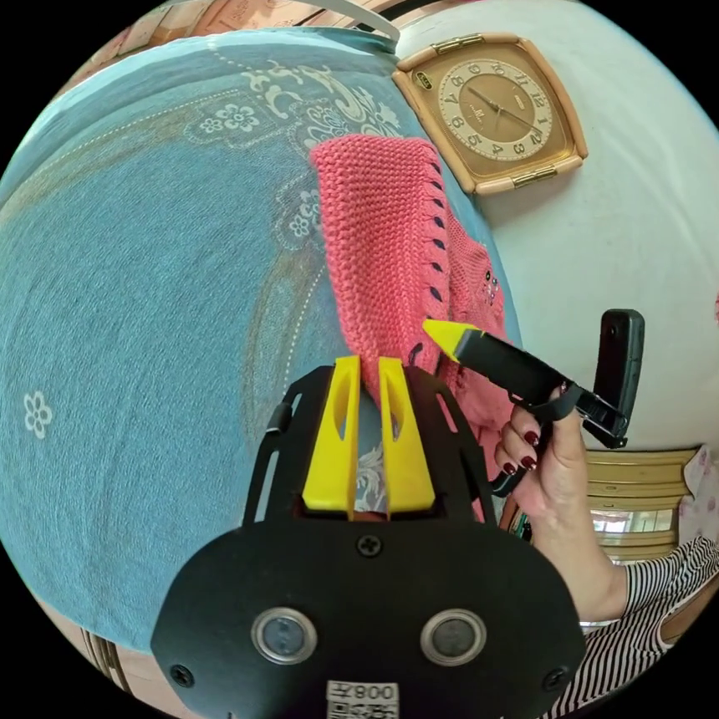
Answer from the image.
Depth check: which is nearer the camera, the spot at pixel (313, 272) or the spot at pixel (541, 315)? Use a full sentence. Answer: Between the spot at pixel (541, 315) and the spot at pixel (313, 272), the nearer to the camera turns out to be the spot at pixel (313, 272).
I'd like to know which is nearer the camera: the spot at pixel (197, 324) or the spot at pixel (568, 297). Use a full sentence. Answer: In the comparison between the spot at pixel (197, 324) and the spot at pixel (568, 297), the closer to the camera is the spot at pixel (197, 324).
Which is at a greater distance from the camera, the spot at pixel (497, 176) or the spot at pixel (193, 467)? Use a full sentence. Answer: Measured from the camera, the farther of the spot at pixel (497, 176) and the spot at pixel (193, 467) is the spot at pixel (497, 176).
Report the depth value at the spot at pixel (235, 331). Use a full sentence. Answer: Seen from the camera, the spot at pixel (235, 331) lies at a depth of 12.8 centimetres.
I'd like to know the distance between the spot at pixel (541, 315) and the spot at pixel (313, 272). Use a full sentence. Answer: The actual distance between the spot at pixel (541, 315) and the spot at pixel (313, 272) is close to 89.0 centimetres.
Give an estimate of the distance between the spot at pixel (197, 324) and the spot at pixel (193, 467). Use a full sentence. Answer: The segment joining the spot at pixel (197, 324) and the spot at pixel (193, 467) has a length of 8.1 centimetres.
